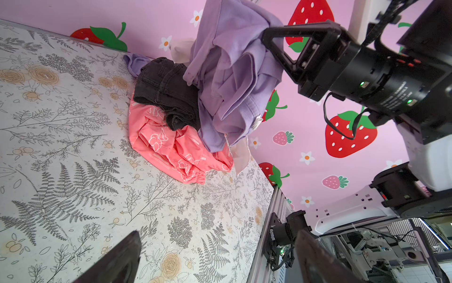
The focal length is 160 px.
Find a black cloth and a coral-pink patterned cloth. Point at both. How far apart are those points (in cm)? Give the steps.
Black cloth: pixel (162, 89), depth ≈ 38.5 cm
Coral-pink patterned cloth: pixel (175, 150), depth ≈ 39.1 cm
Difference in the image plane ≈ 14.1 cm
Depth difference = 39.1 − 38.5 = 0.6 cm
Total distance = √(difference in the image plane² + depth difference²) = √(14.1² + 0.6²) = 14.1 cm
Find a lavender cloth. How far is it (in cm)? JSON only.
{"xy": [234, 71], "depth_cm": 24.4}
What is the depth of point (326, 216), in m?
0.451
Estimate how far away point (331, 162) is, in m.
0.696
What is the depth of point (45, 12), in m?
0.322
